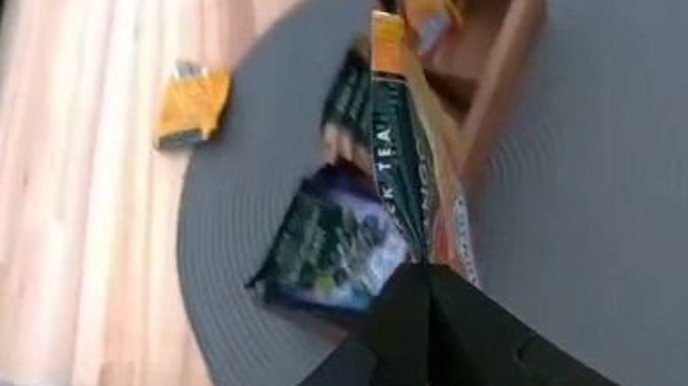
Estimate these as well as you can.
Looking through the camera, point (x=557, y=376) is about 6.3 cm away.
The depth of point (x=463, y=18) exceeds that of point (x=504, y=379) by 31.1 cm.
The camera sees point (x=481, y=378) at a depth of 6.5 cm.
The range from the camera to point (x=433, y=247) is 10.7 cm.
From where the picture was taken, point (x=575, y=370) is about 6.4 cm away.
